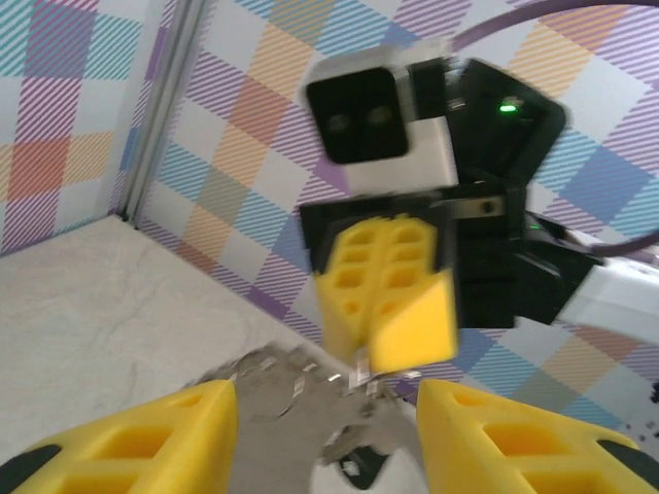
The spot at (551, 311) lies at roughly 10.2 inches from the camera.
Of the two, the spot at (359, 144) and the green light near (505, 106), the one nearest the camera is the spot at (359, 144).
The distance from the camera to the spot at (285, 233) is 30.0 inches.
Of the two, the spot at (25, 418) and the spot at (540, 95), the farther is the spot at (25, 418).
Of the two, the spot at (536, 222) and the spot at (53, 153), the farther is the spot at (53, 153).
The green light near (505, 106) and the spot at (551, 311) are 5.2 inches apart.
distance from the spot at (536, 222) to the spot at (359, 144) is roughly 6.9 inches
